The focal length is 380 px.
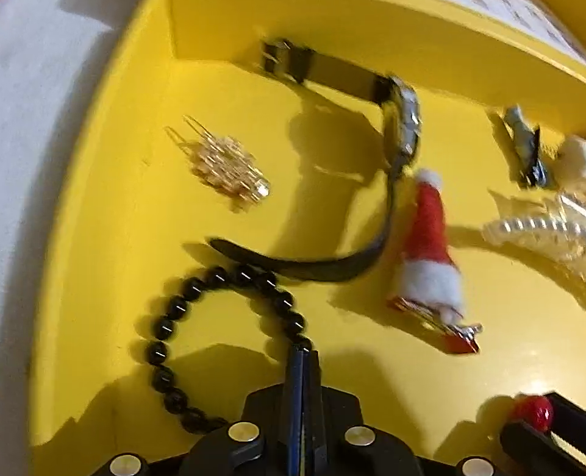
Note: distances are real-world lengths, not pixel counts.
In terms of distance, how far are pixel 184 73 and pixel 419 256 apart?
0.488 ft

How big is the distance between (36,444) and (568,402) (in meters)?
0.20

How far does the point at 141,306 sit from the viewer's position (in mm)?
136

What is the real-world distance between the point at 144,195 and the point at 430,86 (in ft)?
0.55

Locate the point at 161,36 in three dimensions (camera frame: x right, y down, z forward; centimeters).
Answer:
(-6.2, -9.6, 15.2)

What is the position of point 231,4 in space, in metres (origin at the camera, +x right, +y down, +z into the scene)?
(-0.030, -0.114, 0.156)

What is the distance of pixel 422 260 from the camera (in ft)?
0.44

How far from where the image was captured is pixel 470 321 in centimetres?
15.2

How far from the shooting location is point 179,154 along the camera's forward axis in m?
0.16

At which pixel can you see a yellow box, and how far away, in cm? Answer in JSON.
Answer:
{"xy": [101, 209], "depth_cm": 11.4}

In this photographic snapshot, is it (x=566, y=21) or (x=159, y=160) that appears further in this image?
(x=566, y=21)

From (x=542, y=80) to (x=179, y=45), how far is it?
0.698 ft

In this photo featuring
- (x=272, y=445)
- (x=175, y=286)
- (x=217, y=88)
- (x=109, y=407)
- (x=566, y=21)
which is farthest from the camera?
(x=566, y=21)

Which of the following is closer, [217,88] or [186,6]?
[186,6]

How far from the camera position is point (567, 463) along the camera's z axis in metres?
0.09

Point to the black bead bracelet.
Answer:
[174,308]

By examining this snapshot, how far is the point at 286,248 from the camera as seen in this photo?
0.503 ft

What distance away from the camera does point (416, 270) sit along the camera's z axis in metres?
0.13

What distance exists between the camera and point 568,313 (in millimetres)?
162
